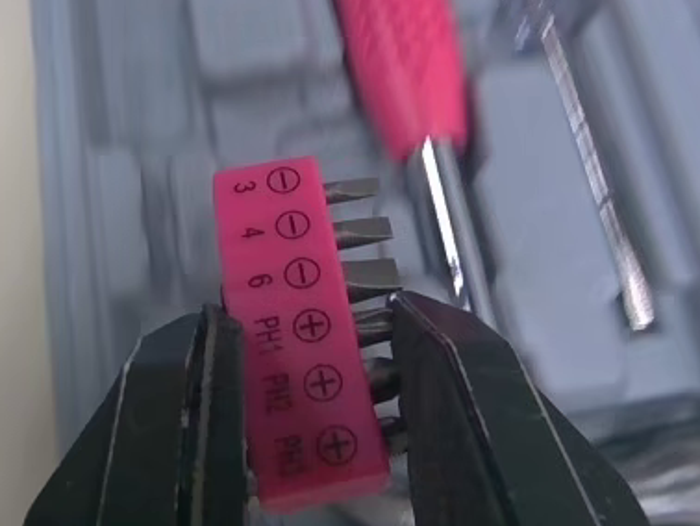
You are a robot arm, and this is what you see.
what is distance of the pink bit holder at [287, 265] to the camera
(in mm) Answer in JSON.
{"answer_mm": 98}
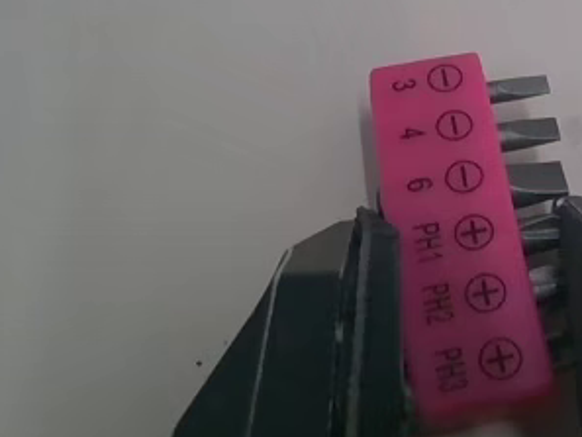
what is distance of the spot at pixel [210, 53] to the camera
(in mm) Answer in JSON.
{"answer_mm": 119}
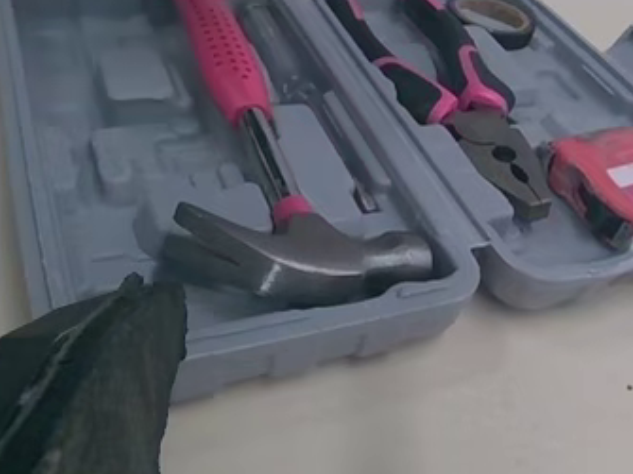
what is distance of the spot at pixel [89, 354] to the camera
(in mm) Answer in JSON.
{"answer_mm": 73}
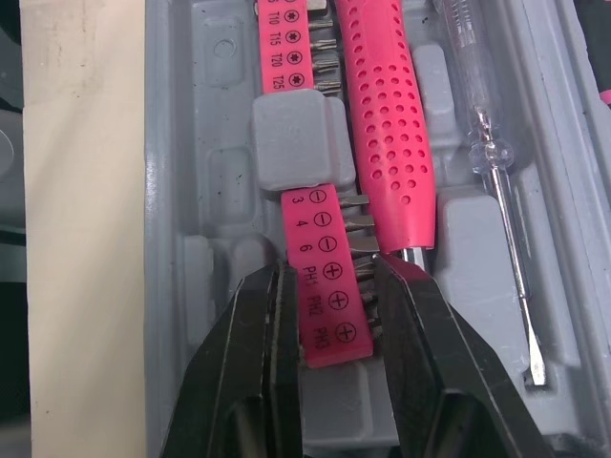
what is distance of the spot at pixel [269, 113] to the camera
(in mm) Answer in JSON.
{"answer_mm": 112}
